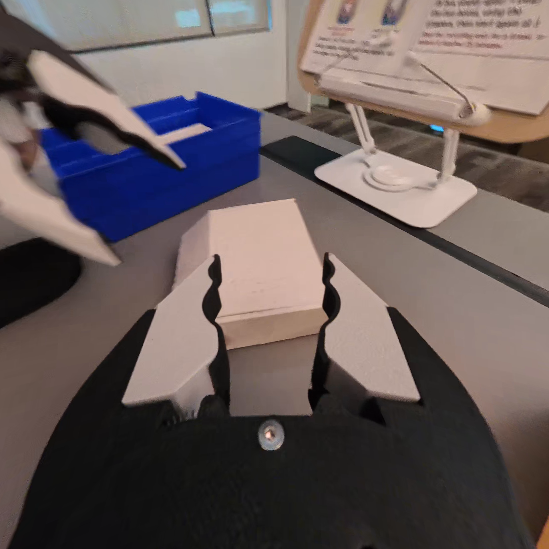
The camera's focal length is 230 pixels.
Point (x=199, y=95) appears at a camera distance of 45 cm.
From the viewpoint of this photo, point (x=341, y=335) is 8 cm away.
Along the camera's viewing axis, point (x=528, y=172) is 173 cm out.
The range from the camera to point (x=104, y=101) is 17 cm.
